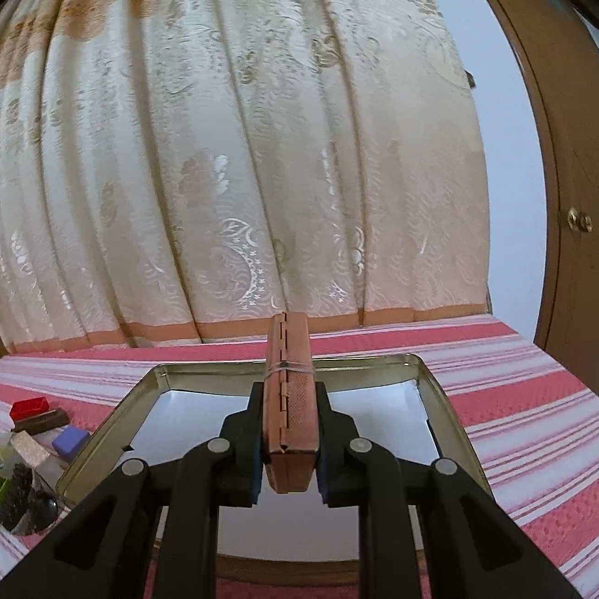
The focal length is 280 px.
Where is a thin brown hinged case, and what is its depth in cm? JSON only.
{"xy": [289, 406], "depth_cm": 9.0}
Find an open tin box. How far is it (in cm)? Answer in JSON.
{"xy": [438, 390], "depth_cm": 20.6}
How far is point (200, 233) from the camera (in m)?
0.401
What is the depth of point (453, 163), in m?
0.330
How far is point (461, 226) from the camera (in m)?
0.375
